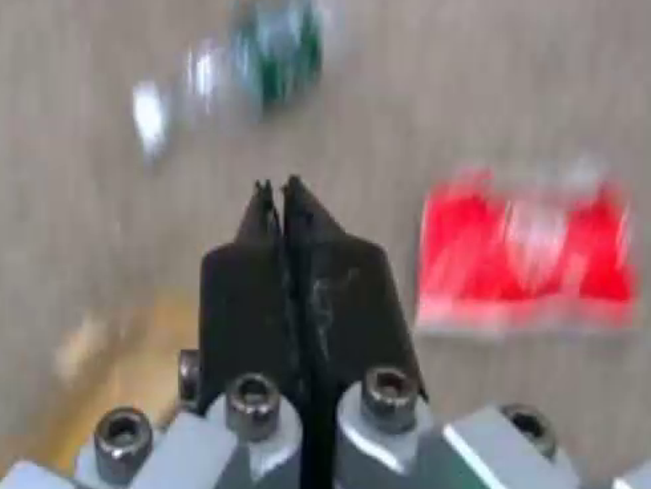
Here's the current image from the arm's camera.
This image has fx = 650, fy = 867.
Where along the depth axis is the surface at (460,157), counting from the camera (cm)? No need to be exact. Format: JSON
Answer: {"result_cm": 52}
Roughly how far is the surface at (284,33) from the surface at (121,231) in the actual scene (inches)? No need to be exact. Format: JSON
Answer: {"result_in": 6}
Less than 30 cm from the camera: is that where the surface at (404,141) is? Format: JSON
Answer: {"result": false}
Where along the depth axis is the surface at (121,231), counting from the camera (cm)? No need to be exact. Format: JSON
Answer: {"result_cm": 44}
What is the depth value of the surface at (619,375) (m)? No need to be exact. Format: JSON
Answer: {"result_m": 0.48}
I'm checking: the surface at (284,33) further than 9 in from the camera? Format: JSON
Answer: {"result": true}
